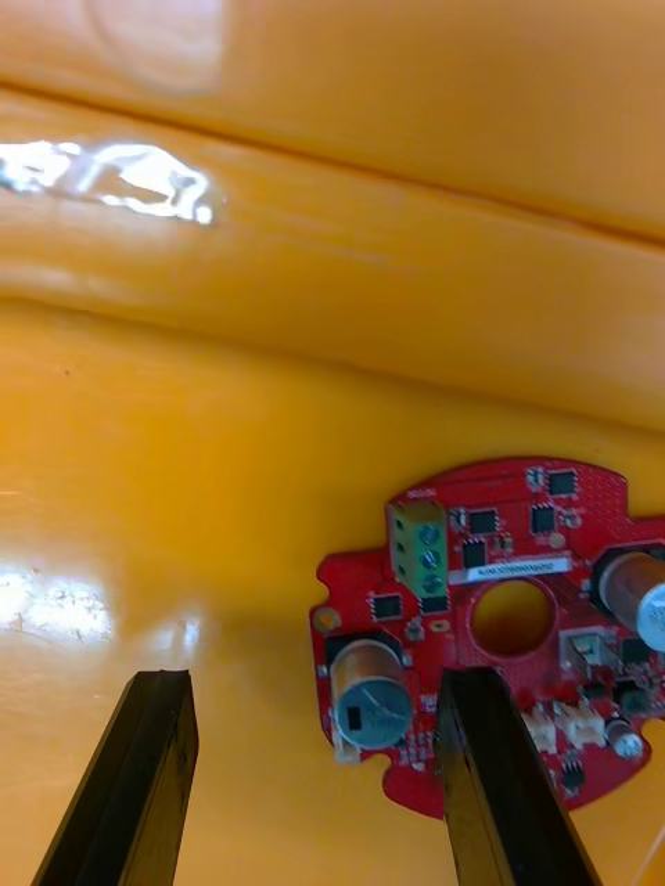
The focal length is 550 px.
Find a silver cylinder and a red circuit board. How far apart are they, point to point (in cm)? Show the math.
Silver cylinder: pixel (636, 591), depth: about 10.8 cm
Red circuit board: pixel (596, 515), depth: about 11.9 cm
Difference across the image: about 1.4 cm
Depth difference = 11.9 - 10.8 = 1.1 cm
Straight-line distance = sqrt(difference across the image^2 + depth difference^2) = sqrt(1.4^2 + 1.1^2) = 1.8 cm
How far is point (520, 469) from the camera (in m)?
0.117
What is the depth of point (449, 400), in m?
0.113
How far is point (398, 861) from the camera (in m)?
0.157
